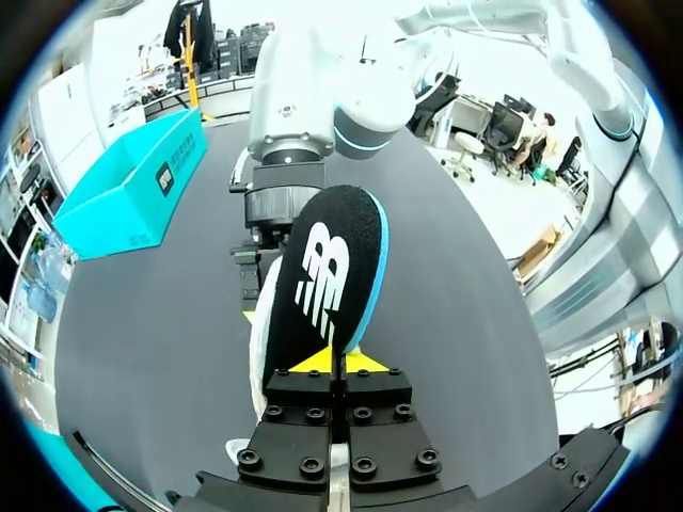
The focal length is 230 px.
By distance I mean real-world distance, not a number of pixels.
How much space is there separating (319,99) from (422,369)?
1.089ft

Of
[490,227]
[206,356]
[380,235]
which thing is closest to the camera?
[380,235]

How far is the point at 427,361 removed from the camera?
257 mm

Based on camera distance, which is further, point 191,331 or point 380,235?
point 191,331

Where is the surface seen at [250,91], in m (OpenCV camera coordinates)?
(-1.111, -2.113, 2.043)

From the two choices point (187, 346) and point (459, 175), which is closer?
point (187, 346)

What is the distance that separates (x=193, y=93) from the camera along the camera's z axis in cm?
142.8

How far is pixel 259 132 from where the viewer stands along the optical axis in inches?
7.18

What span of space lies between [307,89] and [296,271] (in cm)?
18.5

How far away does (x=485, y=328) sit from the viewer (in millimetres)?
288

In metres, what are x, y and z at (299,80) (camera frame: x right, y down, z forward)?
(-0.041, -0.183, 0.171)

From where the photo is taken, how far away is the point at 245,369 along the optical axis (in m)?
0.229

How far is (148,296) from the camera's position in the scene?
257 millimetres

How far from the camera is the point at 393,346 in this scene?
266 millimetres

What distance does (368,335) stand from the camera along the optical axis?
271mm

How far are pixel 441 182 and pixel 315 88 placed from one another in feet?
1.391

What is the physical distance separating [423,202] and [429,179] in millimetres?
106

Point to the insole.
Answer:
(326, 280)
